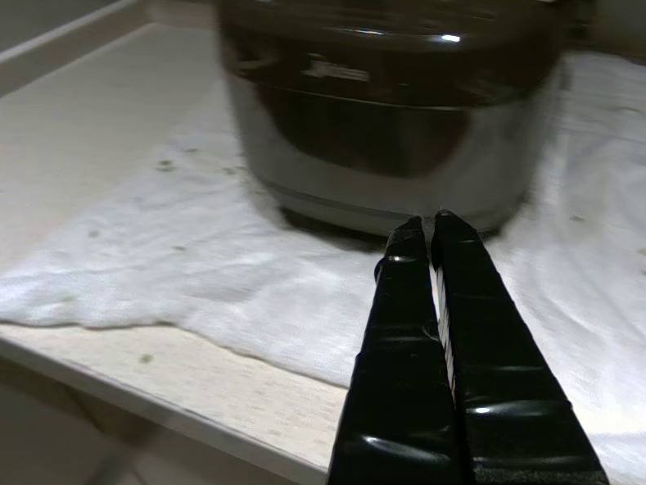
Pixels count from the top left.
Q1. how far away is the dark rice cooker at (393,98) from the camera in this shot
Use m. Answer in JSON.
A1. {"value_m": 0.321}

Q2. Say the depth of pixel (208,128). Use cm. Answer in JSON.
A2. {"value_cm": 63.8}

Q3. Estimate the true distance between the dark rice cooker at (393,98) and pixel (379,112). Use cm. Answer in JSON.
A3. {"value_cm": 1.3}

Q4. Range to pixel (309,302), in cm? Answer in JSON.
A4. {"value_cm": 40.5}

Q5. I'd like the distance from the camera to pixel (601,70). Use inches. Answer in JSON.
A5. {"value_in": 23.1}

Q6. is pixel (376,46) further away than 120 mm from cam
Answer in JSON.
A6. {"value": true}

